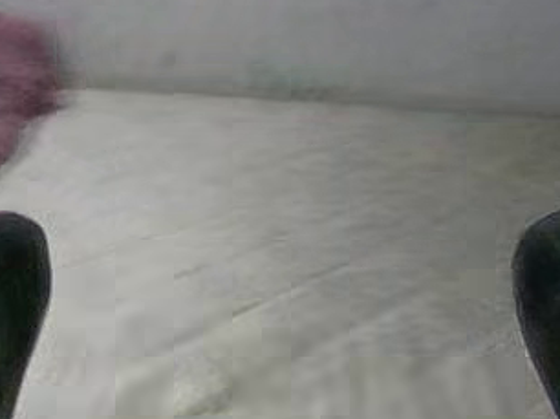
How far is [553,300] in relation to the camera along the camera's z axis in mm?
95

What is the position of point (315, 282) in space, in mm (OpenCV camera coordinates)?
(41, 86, 883)

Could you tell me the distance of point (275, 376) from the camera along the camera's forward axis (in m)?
0.729

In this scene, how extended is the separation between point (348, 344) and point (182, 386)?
7.20 inches

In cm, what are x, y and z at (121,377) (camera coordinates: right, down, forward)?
(-15.1, 16.0, 70.5)

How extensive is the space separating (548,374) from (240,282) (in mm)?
781

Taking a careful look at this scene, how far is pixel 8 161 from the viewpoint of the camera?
1114mm

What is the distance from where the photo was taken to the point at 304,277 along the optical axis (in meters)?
0.890

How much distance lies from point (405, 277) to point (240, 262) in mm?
198

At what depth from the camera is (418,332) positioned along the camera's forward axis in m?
0.811

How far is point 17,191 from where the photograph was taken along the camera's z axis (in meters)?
1.027

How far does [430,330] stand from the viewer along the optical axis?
32.14 inches

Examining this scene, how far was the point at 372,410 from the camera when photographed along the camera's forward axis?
69.5cm

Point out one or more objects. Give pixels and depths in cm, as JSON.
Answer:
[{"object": "pale mattress", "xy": [326, 321], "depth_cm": 81.4}]

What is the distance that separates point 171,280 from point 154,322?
0.263 ft
